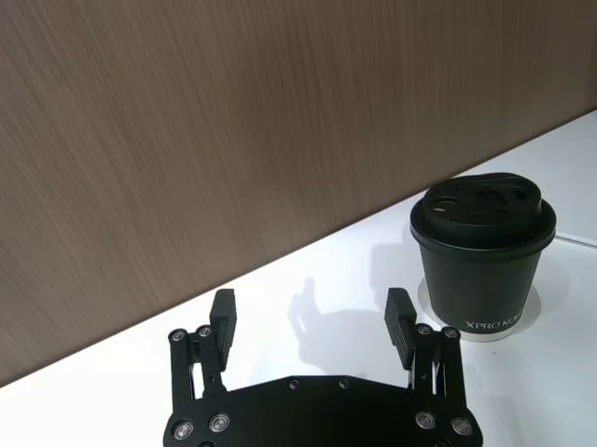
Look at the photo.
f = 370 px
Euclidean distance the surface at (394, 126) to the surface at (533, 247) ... 25.3 cm
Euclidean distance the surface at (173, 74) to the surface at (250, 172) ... 11.3 cm
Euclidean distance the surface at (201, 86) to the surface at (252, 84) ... 4.7 cm
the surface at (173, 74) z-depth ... 30.1 cm
